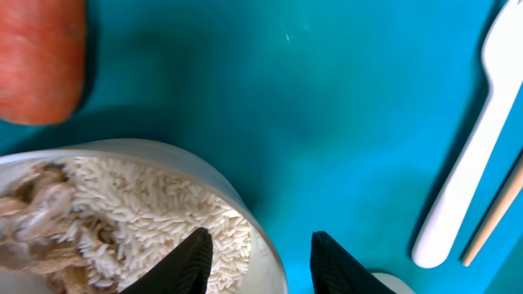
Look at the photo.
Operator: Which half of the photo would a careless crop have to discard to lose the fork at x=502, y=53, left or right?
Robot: Right
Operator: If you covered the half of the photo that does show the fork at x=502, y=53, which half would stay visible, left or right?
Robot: Left
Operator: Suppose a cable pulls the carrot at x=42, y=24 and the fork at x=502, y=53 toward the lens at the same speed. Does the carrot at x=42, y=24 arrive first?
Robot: Yes
